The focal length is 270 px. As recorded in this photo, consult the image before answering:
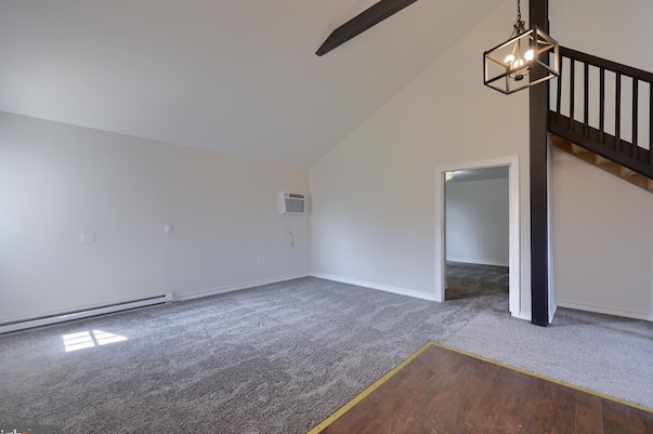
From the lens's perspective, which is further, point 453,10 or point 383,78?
point 383,78

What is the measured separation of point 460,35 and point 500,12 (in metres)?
0.51

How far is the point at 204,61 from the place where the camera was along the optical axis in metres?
3.07

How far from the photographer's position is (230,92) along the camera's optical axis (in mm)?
3603

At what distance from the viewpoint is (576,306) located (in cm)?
367

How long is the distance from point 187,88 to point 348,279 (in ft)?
13.3

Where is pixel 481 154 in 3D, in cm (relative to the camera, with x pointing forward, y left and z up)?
(378, -216, 87)

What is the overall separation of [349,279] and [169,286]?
10.1 ft

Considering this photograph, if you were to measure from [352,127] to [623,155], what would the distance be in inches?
143

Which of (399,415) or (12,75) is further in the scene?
(12,75)

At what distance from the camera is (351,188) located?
529cm

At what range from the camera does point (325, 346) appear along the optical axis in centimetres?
266

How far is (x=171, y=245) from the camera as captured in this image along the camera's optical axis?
4.15 metres

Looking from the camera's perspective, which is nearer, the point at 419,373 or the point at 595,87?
the point at 419,373

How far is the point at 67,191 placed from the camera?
334cm

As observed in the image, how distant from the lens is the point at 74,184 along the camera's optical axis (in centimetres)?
338

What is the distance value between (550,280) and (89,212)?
593 centimetres

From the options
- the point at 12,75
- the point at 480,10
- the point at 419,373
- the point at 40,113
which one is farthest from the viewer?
the point at 480,10

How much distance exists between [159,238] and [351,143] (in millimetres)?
3687

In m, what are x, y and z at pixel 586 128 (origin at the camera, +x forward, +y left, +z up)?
(2.93, -2.80, 0.95)

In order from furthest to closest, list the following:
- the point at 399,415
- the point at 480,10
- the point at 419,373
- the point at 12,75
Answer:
1. the point at 480,10
2. the point at 12,75
3. the point at 419,373
4. the point at 399,415

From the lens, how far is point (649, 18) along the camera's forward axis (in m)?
3.23

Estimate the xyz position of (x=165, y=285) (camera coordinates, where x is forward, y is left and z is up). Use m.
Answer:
(4.06, 2.44, -1.03)
